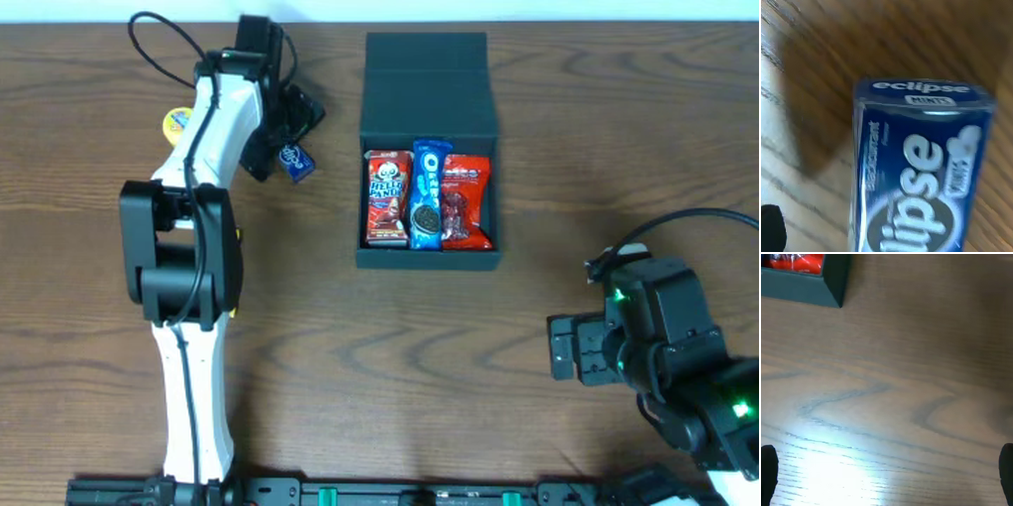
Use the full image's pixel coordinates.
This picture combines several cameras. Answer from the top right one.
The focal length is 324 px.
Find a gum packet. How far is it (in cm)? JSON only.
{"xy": [920, 189], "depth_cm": 9.1}
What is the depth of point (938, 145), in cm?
8.7
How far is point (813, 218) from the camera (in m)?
0.116
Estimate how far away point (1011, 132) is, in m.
0.119
